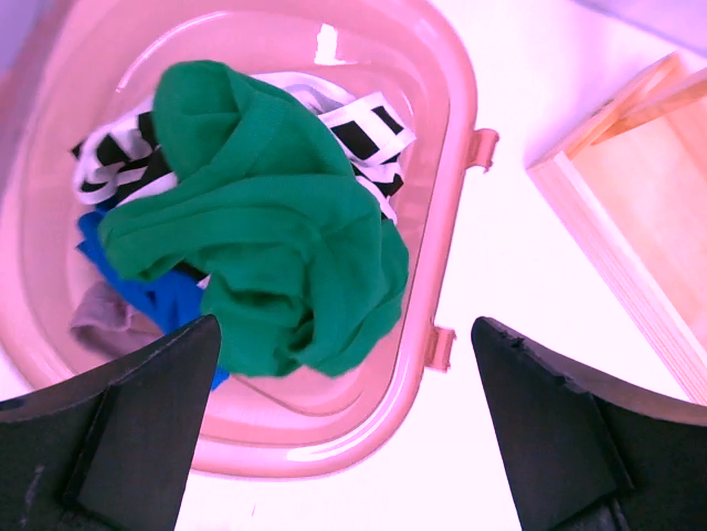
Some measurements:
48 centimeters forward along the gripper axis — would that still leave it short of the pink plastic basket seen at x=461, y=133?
no

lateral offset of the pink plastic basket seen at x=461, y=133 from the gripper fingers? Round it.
right by 10 centimeters

